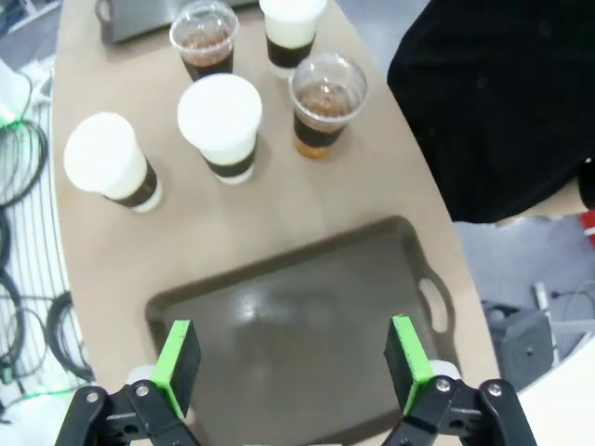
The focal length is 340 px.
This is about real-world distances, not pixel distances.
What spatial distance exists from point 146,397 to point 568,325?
1857 millimetres

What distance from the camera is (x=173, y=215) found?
1.516 ft

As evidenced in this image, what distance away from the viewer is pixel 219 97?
32.5 cm

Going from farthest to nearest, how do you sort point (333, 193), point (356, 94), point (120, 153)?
point (333, 193) > point (356, 94) > point (120, 153)

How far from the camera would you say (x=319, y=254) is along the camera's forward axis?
1.510 ft

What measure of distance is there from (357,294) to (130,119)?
45.2 centimetres

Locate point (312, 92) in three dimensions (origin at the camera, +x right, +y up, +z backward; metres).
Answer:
(0.016, 0.150, -0.342)

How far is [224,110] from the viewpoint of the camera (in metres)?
0.322

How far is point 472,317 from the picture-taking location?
0.469m

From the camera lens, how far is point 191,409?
15.89 inches

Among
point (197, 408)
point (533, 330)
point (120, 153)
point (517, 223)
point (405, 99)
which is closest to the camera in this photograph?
point (120, 153)

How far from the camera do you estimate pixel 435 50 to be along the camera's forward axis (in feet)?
1.424

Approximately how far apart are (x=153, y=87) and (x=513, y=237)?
1.773m

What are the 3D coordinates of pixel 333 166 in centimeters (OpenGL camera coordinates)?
(5.3, 9.8, -49.8)

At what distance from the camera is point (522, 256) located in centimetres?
153.4

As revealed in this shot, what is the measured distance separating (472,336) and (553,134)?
0.323m

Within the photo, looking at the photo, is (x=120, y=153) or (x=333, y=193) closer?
(x=120, y=153)

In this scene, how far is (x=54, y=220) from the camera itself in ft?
1.902

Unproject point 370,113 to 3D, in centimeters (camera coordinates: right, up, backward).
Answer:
(11.9, 19.5, -52.4)

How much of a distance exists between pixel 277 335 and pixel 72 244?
344 millimetres

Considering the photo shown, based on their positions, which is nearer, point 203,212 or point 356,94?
point 356,94

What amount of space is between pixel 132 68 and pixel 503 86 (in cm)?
60.0
